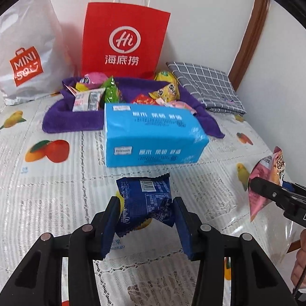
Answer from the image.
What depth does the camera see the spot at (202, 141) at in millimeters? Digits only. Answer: 211
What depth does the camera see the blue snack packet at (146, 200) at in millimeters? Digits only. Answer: 108
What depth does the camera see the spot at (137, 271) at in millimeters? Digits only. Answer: 113
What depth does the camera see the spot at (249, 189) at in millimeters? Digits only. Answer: 151
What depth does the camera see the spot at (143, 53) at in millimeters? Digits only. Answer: 342
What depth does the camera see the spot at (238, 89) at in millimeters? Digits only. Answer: 620
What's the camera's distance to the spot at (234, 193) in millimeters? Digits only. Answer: 217
